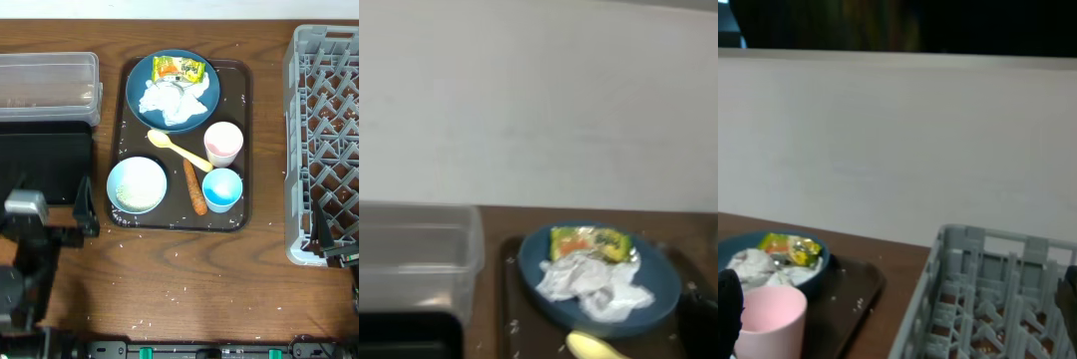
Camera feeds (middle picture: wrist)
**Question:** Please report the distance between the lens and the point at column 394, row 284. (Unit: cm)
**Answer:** 34.3 centimetres

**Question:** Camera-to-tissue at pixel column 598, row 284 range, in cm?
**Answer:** 44.8 centimetres

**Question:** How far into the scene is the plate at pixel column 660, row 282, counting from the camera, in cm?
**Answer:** 48.5 centimetres

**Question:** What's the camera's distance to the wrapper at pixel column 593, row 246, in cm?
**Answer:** 51.6 centimetres

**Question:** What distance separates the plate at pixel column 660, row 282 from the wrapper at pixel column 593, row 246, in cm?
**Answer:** 9.8 centimetres

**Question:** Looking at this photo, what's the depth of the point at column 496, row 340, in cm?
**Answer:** 39.3 centimetres

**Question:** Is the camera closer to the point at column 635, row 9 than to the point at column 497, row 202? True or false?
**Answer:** True

